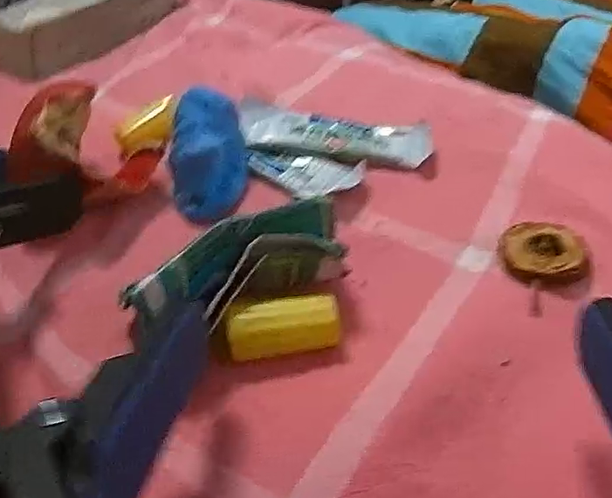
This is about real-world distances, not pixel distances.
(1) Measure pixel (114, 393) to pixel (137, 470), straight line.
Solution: Approximately 0.013 m.
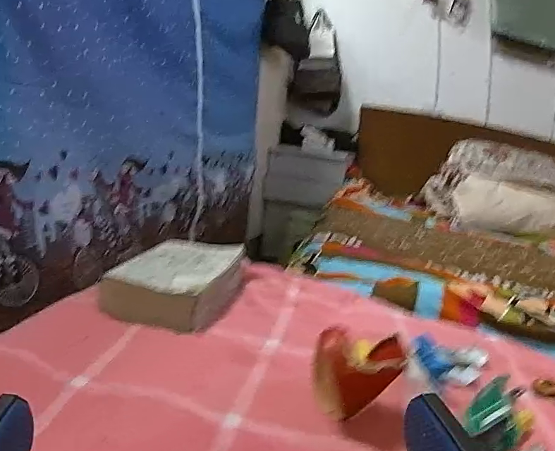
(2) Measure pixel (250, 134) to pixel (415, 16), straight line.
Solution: Approximately 1.496 m.
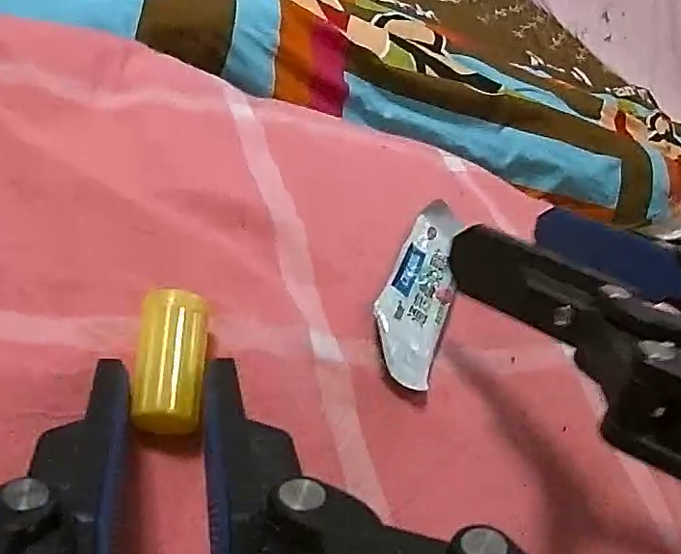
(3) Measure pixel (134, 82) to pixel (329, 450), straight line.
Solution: Approximately 0.143 m.
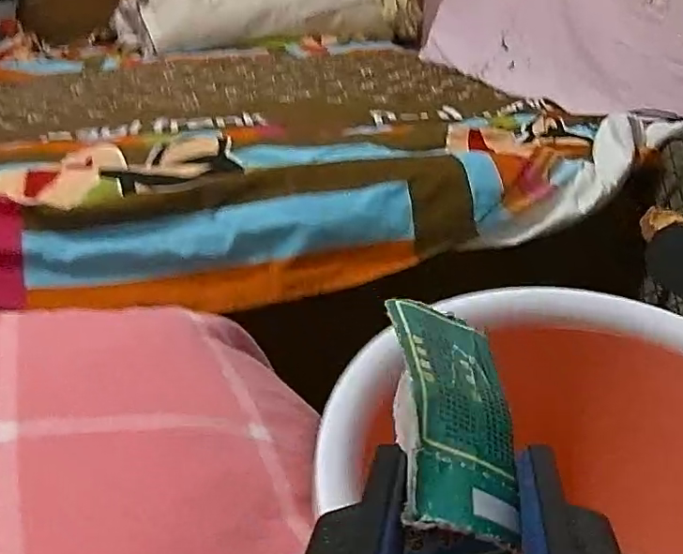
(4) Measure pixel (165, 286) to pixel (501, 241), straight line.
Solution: Approximately 0.356 m.
